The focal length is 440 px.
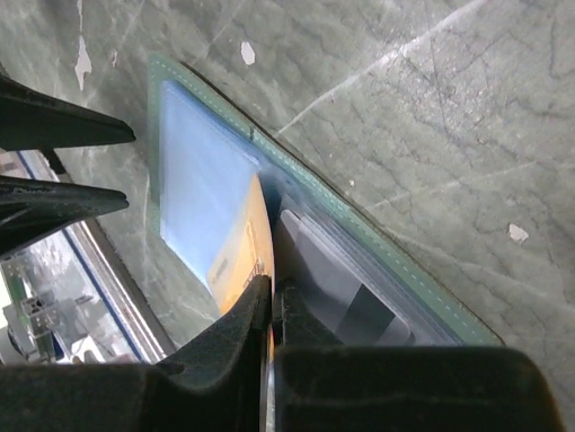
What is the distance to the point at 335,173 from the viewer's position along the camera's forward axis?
0.442 feet

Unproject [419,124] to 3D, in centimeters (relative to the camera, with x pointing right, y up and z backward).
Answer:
(3.2, 2.2, -10.8)

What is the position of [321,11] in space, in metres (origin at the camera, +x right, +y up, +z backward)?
(0.009, 0.054, -0.118)

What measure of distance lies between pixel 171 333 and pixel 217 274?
12.4 cm

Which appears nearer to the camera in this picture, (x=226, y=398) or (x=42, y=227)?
(x=226, y=398)

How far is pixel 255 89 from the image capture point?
149 mm

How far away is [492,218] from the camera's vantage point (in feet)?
0.335

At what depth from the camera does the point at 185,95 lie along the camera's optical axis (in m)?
0.167

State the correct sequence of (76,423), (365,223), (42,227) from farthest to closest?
1. (42,227)
2. (365,223)
3. (76,423)

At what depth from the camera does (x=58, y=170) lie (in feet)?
1.271

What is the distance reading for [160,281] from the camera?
0.282m

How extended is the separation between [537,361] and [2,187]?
191 mm

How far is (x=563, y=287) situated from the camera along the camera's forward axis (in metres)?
0.095

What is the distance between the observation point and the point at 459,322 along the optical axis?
117 mm

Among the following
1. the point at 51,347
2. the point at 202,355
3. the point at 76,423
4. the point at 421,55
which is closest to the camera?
the point at 76,423

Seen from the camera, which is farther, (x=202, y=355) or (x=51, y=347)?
(x=51, y=347)

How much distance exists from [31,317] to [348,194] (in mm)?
834

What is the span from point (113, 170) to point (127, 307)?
5.36 inches

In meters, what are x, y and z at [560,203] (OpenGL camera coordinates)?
(0.056, 0.003, -0.090)

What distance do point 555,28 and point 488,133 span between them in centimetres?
2.3

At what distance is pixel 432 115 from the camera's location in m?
0.105

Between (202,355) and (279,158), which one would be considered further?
(279,158)
